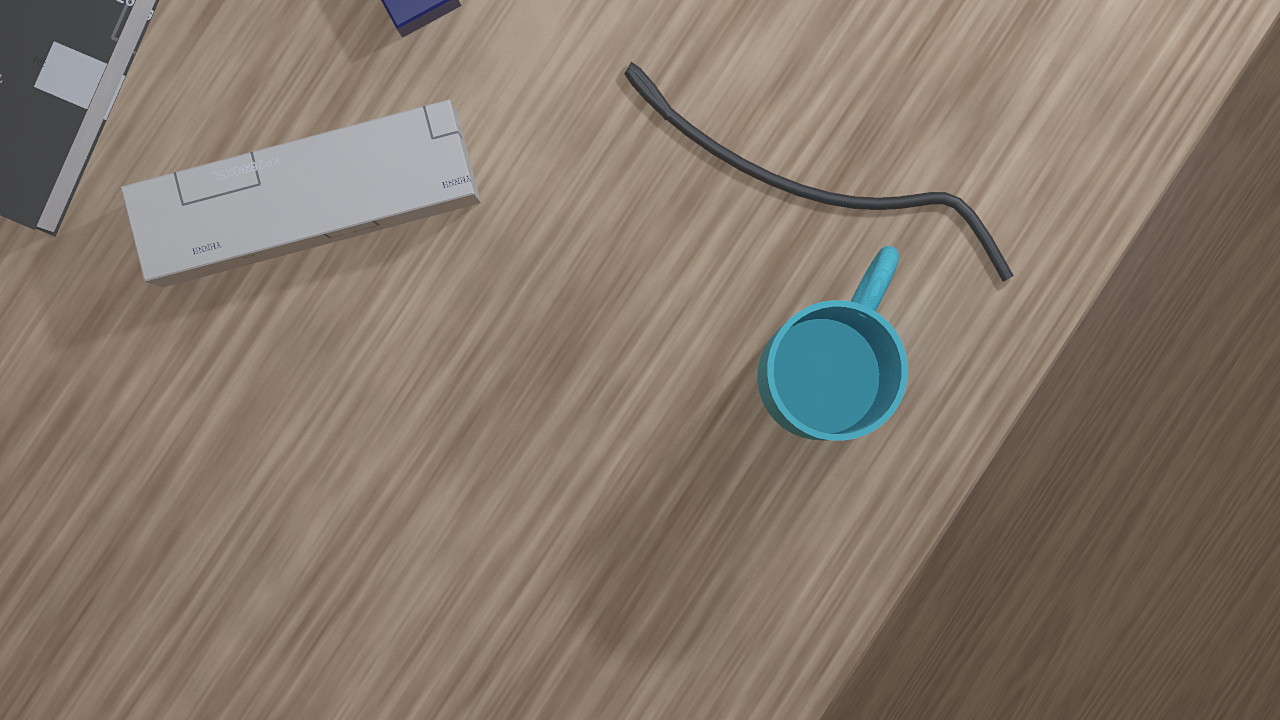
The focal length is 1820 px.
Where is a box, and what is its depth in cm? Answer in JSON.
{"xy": [300, 194], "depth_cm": 91.8}
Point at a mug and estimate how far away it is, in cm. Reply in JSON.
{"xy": [837, 363], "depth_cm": 94.3}
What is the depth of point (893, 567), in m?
0.943
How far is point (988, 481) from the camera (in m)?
1.635
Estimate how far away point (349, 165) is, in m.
0.918
